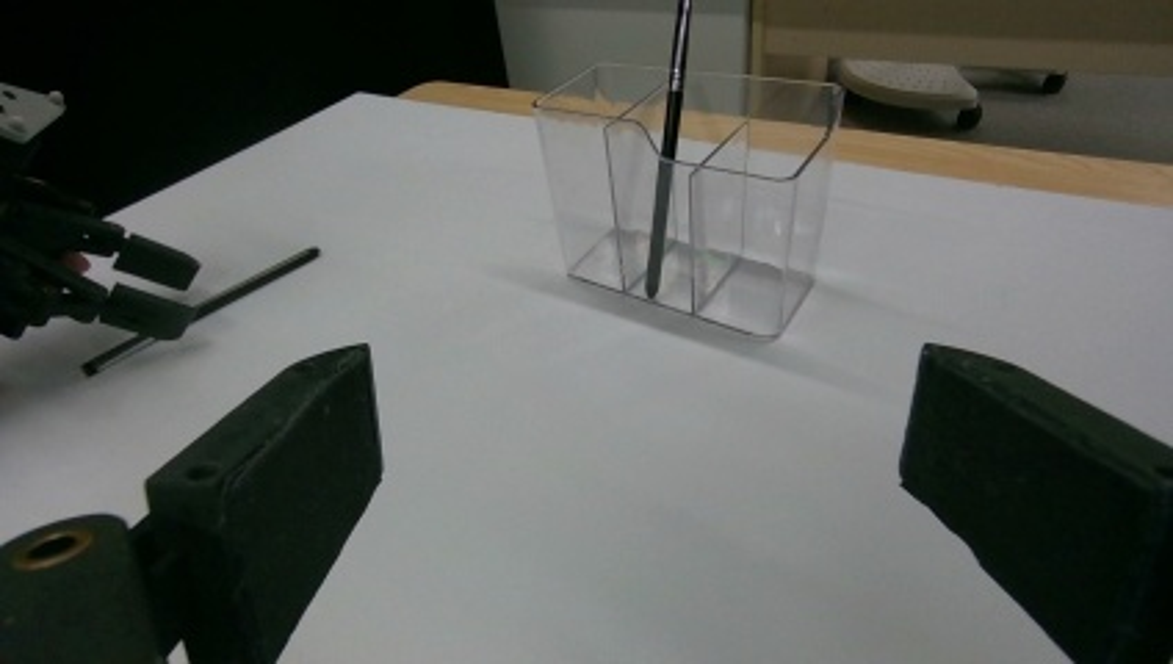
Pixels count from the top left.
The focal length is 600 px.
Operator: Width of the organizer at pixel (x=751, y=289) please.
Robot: 5.2 inches
